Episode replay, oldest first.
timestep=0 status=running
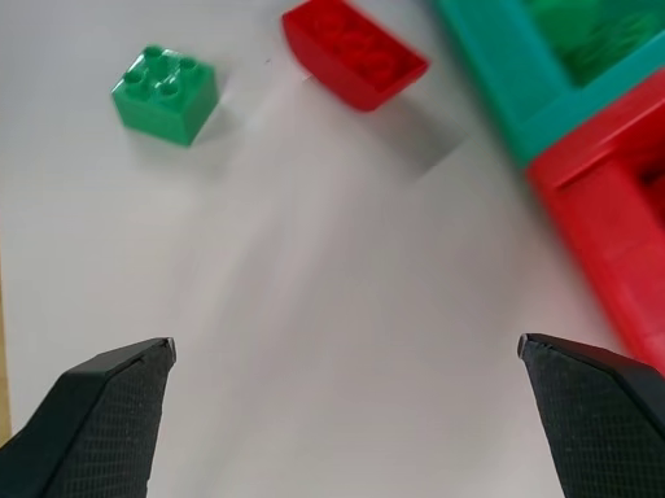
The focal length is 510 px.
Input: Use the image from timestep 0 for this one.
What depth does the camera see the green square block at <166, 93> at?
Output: 213 mm
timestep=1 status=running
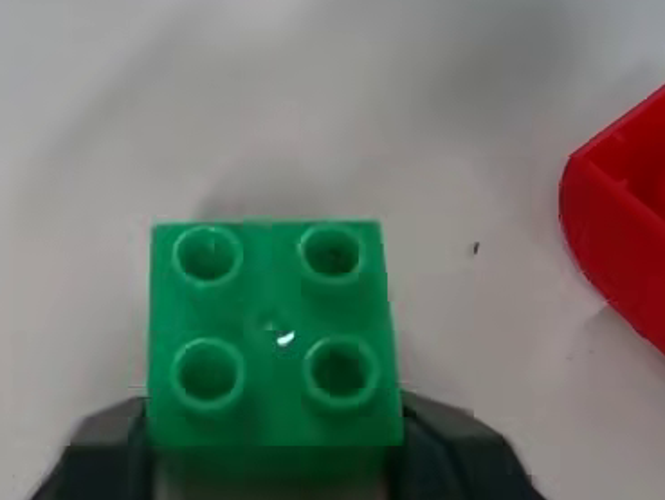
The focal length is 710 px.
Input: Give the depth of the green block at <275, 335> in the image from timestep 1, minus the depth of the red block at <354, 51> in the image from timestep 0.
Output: -138 mm
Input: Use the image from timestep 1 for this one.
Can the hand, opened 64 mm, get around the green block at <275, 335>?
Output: Yes
